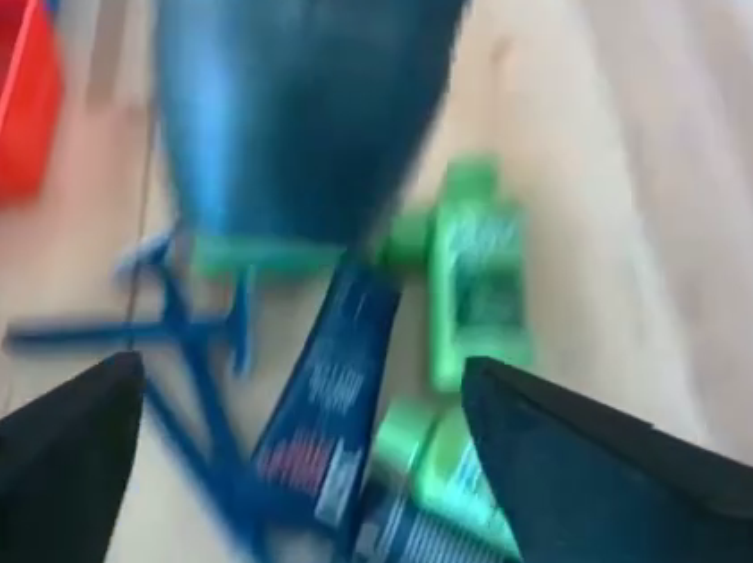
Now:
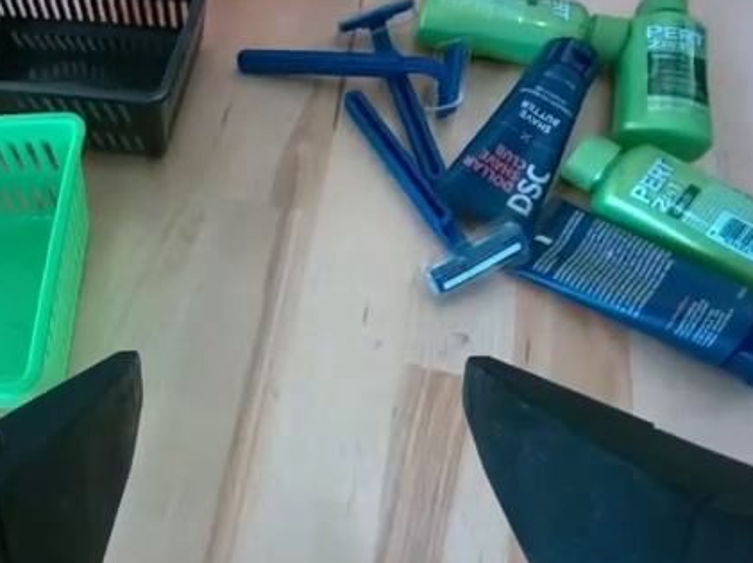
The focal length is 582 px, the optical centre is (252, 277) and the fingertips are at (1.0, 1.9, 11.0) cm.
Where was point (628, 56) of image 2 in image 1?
[434, 266]
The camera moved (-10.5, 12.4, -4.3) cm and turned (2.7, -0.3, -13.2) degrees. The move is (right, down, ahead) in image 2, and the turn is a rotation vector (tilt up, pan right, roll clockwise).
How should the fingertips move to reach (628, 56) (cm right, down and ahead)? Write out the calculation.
Match in image 1: (434, 266)
Lens distortion: small
With the camera's turn undone = (434, 266) rotated by (-2.7, 0.3, 13.2) degrees = (432, 336)
Shift in y = 336 - 56 = 280 px
Pixels from centre = 336 - 277 = 59 px
Depth = (focal length · move down - pixels from centre · move ahead) / shift = (582 · 12.4 - 59 · (-4.3)) / 280 = (7216.8 - (-253.7)) / 280 = 7470.5 / 280 = 26.7 cm
Right of the camera ≈ 17.5 cm
Down from the camera ≈ -10.3 cm
Offset = (right, down, depth) - fingertips = (17.5, -10.3, 26.7) - (1.0, 1.9, 11.0) = (16.5, -12.2, 15.7) cm
Between the fingers? no
